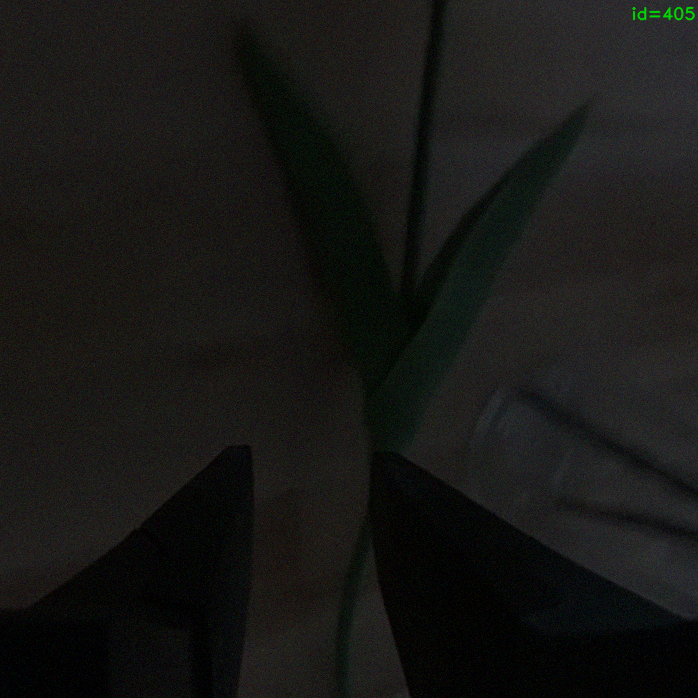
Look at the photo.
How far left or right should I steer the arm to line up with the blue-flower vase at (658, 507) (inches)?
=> Right by 6.1 inches
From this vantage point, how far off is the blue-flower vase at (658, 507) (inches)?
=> Approx. 10.5 inches
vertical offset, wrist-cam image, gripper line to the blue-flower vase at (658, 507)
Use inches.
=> Down by 3.5 inches
